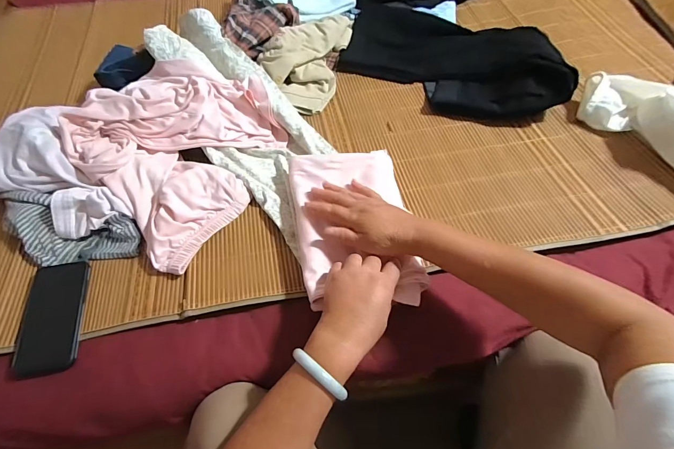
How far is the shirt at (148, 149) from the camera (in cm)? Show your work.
Opposite edges: (63, 111), (187, 268)
Real size ≈ 36.1 cm
Size in the image = √((187 - 63)² + (268 - 111)²) = 200 px
Focal length ≈ 330 px
Distance from the camera = focal length × real size / size in the image = 330 × 36.1 / 200 = 59.6 cm
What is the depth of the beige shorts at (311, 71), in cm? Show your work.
Opposite edges: (306, 22), (306, 115)
Real size ≈ 20.5 cm
Size in the image = 115 - 22 = 93 px
Distance from the camera = focal length × real size / size in the image = 330 × 20.5 / 93 = 72.7 cm
